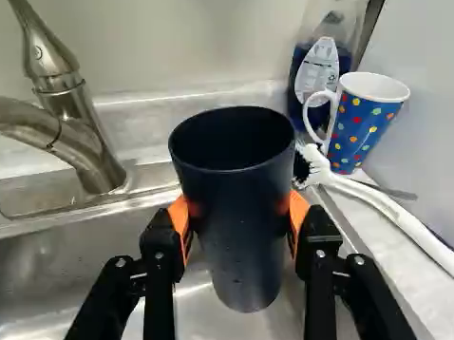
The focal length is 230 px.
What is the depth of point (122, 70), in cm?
33.7
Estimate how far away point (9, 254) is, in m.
0.287
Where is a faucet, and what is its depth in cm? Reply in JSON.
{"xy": [65, 128], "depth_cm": 21.9}
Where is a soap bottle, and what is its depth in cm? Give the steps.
Location: (325, 49)
Opposite edges: (293, 51), (350, 67)
Span in pixels = sqrt((350 - 293)^2 + (67 - 51)^2) = 59 px
True span ≈ 8.7 cm
Depth = focal length * true span / span in pixels = 230 * 8.7 / 59 = 33.9 cm
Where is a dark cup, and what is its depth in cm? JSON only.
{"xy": [232, 154], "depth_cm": 18.6}
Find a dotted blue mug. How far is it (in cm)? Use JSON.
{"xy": [367, 100], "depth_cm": 28.0}
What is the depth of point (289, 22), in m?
0.360
